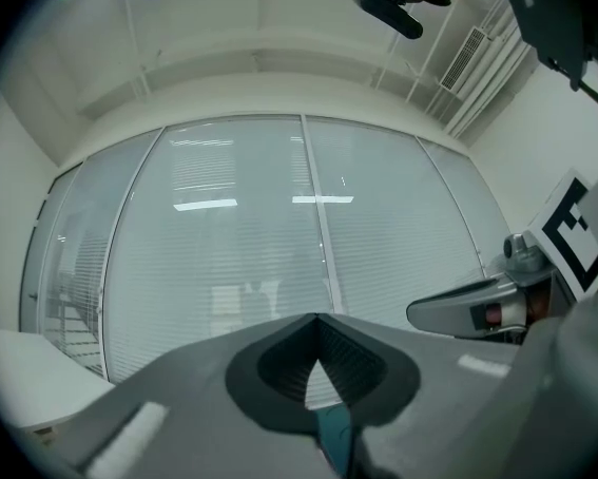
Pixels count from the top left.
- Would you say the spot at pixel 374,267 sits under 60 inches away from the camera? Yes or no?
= yes
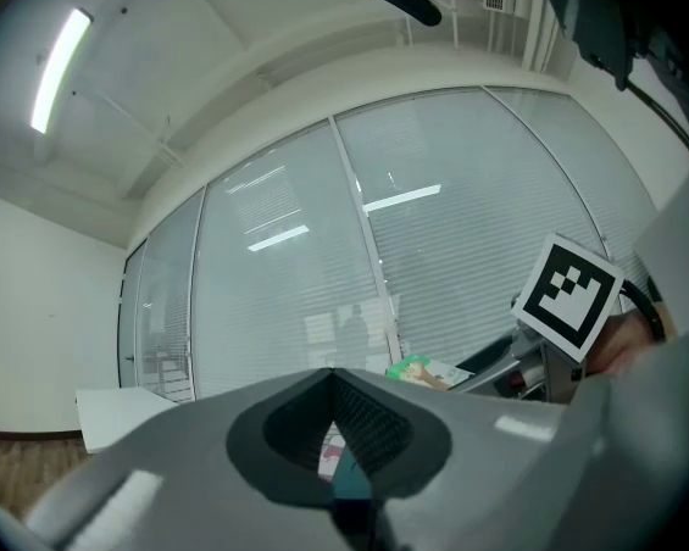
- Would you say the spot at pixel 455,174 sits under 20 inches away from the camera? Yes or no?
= no
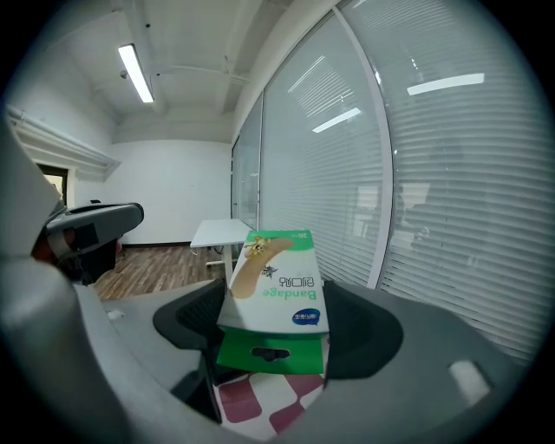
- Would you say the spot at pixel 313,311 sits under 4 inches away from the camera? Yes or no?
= yes
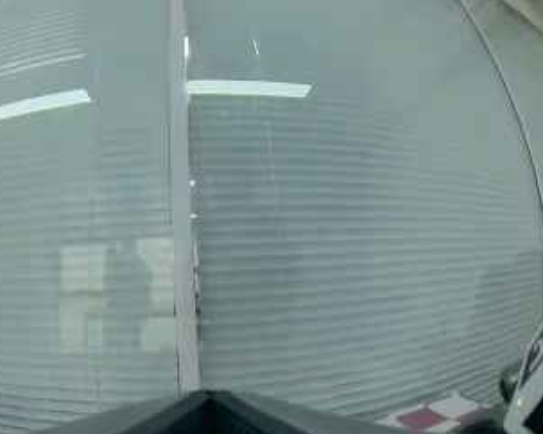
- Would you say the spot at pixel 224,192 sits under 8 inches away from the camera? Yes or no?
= no
